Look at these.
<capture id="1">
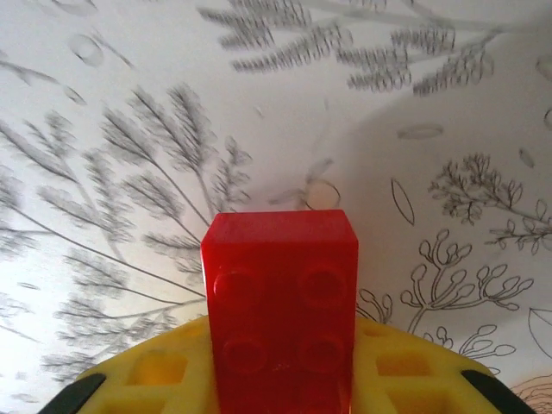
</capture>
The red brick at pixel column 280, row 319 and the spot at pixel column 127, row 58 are 0.072 m apart.
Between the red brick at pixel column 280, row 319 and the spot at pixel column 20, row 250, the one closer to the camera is the red brick at pixel column 280, row 319.
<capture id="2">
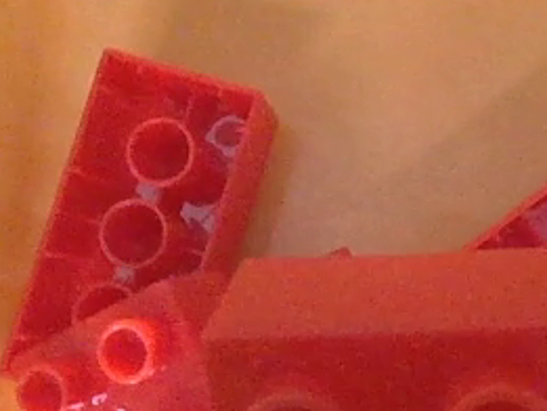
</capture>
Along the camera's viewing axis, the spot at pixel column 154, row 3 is 0.183 m out.
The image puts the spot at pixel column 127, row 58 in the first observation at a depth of 0.082 m.
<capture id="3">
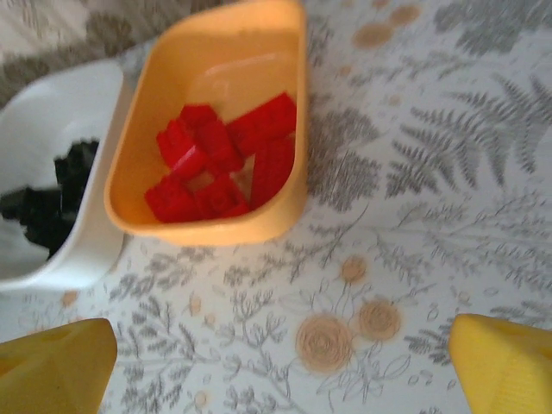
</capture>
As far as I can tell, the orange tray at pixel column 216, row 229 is 0.222 m from the camera.
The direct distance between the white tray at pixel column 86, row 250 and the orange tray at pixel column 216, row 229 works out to 0.125 m.
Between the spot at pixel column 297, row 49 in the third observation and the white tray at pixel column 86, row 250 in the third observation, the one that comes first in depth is the white tray at pixel column 86, row 250 in the third observation.
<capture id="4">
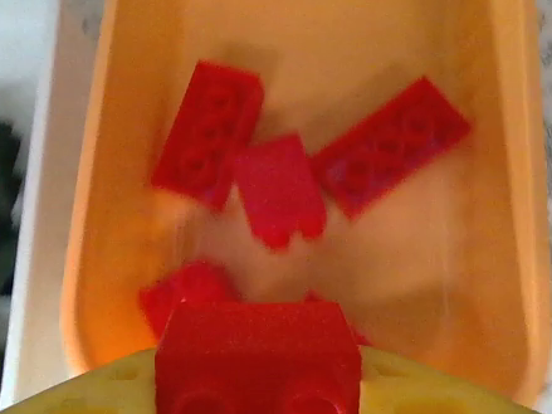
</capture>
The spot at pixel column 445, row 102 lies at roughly 0.213 m from the camera.
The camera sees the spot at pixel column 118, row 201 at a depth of 0.201 m.
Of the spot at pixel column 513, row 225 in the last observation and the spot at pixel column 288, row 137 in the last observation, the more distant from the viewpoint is the spot at pixel column 288, row 137 in the last observation.
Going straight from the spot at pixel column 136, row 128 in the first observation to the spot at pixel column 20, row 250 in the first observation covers 0.053 m.
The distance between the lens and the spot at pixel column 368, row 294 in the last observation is 0.223 m.
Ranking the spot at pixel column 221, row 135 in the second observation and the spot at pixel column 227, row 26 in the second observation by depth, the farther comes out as the spot at pixel column 227, row 26 in the second observation.
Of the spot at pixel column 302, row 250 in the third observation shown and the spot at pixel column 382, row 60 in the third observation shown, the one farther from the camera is the spot at pixel column 382, row 60 in the third observation shown.
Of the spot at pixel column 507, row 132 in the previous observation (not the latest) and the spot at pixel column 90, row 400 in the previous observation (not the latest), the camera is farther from the spot at pixel column 507, row 132 in the previous observation (not the latest).
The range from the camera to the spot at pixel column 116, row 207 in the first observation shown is 0.092 m.
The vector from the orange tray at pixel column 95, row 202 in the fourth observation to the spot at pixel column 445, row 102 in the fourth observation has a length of 0.151 m.
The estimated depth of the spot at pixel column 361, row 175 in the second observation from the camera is 0.174 m.
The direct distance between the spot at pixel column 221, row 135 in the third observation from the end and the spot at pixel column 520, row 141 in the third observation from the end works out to 0.063 m.
